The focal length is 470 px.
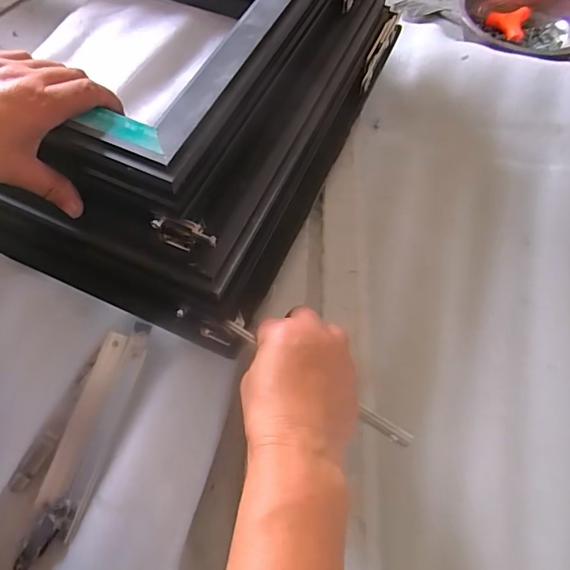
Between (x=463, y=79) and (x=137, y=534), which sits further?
(x=463, y=79)

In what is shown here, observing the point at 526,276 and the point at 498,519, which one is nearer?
the point at 498,519

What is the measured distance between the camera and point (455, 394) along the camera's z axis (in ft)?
1.42

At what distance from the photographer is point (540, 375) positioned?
465 millimetres

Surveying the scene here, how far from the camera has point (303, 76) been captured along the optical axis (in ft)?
1.42

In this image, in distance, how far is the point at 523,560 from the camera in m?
0.39

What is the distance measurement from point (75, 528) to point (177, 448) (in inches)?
4.10

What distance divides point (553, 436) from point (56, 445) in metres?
0.44

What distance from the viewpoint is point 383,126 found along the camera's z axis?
60.2 cm

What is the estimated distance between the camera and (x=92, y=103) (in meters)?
0.32

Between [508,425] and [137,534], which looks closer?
[137,534]

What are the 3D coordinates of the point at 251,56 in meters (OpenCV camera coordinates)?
(-0.028, -0.187, 0.372)

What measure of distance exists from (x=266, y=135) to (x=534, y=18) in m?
0.54

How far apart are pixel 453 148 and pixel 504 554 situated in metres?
0.42

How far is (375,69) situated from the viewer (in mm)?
533

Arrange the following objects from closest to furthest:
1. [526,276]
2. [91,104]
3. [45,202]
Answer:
[91,104] → [45,202] → [526,276]

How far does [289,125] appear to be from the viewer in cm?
42.1

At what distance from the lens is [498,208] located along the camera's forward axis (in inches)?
21.56

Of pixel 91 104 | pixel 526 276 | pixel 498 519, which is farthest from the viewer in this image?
pixel 526 276

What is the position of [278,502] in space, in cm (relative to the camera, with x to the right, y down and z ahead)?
(-0.4, 10.4, 23.1)

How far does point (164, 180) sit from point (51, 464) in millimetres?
267

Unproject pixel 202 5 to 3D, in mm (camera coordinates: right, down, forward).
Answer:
(-110, -371, 596)

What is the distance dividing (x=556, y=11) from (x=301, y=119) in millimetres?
505
